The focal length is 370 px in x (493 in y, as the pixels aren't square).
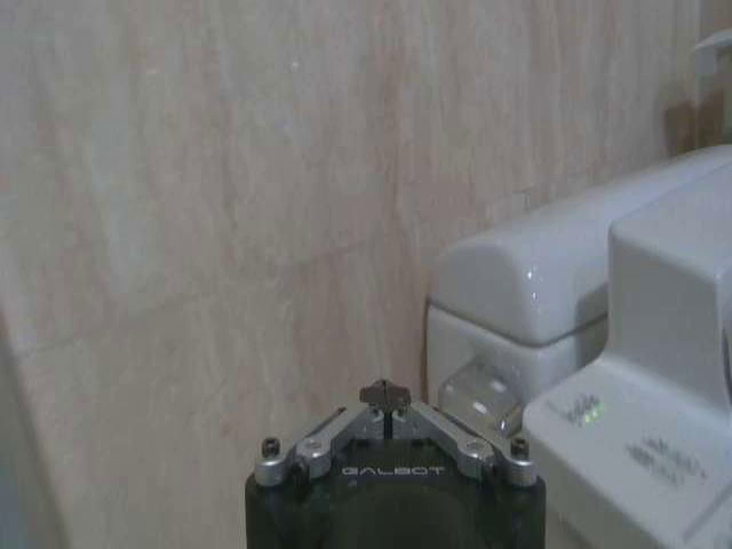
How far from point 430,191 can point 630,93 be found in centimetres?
40.2

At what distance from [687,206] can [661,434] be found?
0.427 ft

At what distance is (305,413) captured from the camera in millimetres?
374

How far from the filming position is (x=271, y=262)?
35.2 cm

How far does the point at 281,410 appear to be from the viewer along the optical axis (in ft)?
1.19

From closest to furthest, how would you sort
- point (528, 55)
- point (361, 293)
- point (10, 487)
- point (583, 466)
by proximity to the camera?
point (583, 466)
point (10, 487)
point (361, 293)
point (528, 55)

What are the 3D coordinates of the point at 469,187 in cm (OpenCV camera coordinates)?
(11.9, -8.6, 45.4)

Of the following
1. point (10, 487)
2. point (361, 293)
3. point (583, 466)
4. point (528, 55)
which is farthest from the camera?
point (528, 55)

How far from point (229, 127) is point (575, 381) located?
31.7 centimetres

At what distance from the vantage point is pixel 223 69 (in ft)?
1.06

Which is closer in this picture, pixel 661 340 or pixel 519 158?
pixel 661 340

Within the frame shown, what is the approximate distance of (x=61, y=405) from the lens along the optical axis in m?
0.29

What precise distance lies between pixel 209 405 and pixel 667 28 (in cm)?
79.8

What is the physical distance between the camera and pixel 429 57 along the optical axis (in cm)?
41.6

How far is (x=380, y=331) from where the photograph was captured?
40.9 centimetres

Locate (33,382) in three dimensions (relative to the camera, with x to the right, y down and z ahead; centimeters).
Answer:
(-25.6, 5.7, 27.9)

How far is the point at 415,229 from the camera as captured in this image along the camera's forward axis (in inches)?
16.63

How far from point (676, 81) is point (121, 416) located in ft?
2.87

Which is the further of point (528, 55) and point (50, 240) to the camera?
point (528, 55)

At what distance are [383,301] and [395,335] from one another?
33 millimetres

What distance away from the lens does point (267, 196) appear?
34.6 centimetres

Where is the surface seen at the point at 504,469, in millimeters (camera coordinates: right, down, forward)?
(44, 47, 122)

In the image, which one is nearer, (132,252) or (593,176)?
(132,252)
